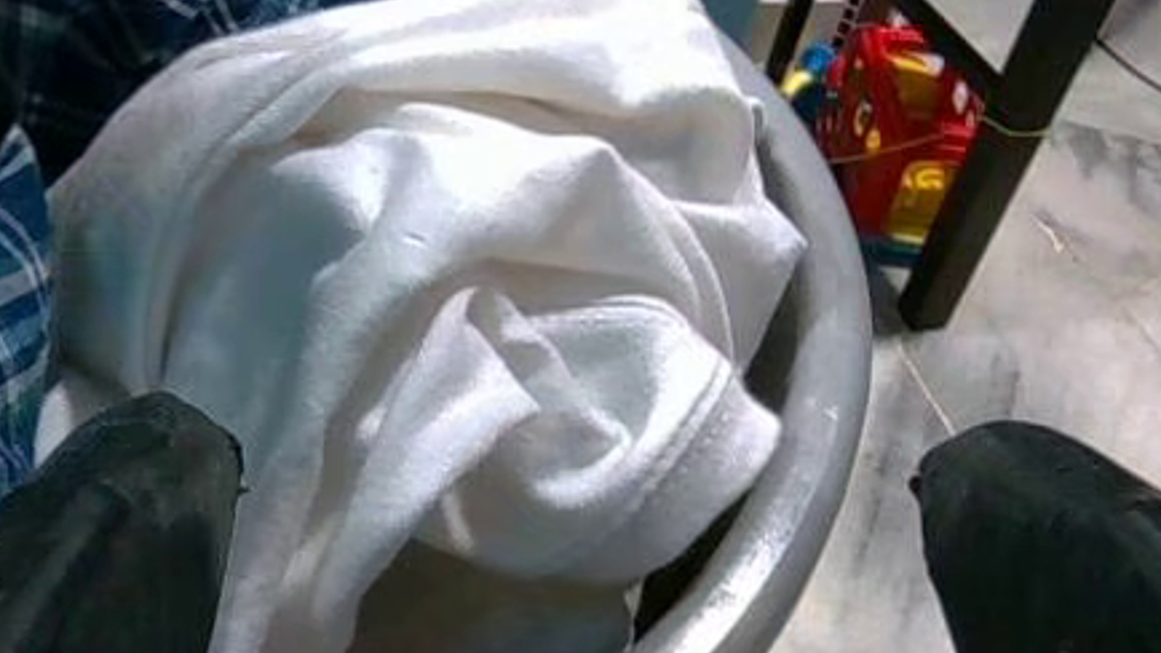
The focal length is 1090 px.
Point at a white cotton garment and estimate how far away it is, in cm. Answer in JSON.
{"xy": [450, 244], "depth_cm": 13.7}
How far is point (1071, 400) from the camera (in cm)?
99.1
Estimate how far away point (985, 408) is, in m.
0.98
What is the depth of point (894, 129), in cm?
102.8
